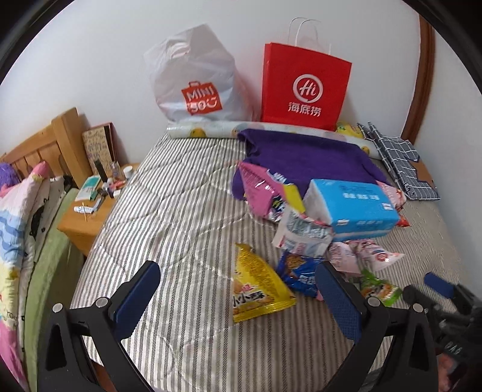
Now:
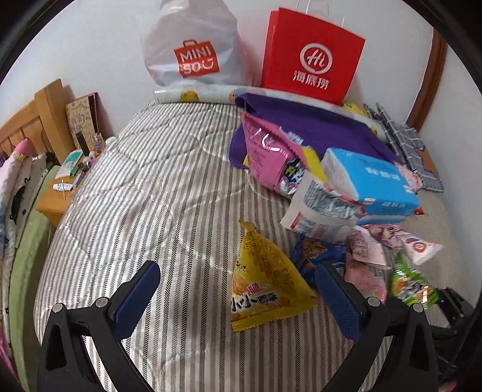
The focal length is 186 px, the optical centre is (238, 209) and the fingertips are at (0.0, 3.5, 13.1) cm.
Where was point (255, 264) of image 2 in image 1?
[246, 271]
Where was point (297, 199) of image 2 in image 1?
[281, 225]
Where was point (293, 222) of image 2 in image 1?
[281, 242]
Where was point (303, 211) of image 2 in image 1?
[286, 233]
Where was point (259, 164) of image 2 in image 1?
[253, 200]
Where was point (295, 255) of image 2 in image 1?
[281, 266]
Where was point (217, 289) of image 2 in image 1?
[223, 291]
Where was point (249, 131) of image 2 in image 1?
[244, 175]
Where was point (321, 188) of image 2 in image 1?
[298, 216]
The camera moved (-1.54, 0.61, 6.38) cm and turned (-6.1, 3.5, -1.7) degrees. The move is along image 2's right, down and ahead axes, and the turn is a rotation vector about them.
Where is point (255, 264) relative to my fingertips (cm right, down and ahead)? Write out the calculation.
Same point in image 1: (246, 271)
Lens distortion: small
Corrected for the turn = (246, 271) rotated by (6.1, -3.5, 1.7) degrees = (233, 250)
Shift in x = 233 - 255 = -22 px
Pixels from centre = 233 - 238 = -5 px
Depth = (focal length * move right - pixels from centre * move ahead) / shift = (186 * (-1.54) - (-5) * 6.38) / (-22) = (-286.44 - (-31.9)) / (-22) = -254.54 / (-22) = 11.6 cm
Right of the camera = (x - centre x) * depth / focal length = (255 - 238) * 11.6 / 186 = 1.1 cm
Down from the camera = (y - centre y) * depth / focal length = (264 - 209) * 11.6 / 186 = 3.4 cm
From the fingertips = (right, down, depth) - fingertips = (1.1, 3.4, 11.6) - (0.0, 3.5, 13.1) = (1.1, -0.1, -1.5) cm
Between the fingers? yes
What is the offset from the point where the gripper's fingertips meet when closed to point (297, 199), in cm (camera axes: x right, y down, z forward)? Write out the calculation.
Same point in image 1: (281, 225)
Lens distortion: small
Corrected for the turn = (281, 225) rotated by (6.1, -3.5, 1.7) degrees = (269, 206)
Shift in x = 269 - 297 = -28 px
Pixels from centre = 269 - 238 = 31 px
Depth = (focal length * move right - pixels from centre * move ahead) / shift = (186 * (-1.54) - 31 * 6.38) / (-28) = (-286.44 - 197.78) / (-28) = -484.22 / (-28) = 17.3 cm
Right of the camera ≈ 5.7 cm
Down from the camera ≈ -1.0 cm
From the fingertips = (right, down, depth) - fingertips = (5.7, -1.0, 17.3) - (0.0, 3.5, 13.1) = (5.7, -4.5, 4.2) cm
Between the fingers? no
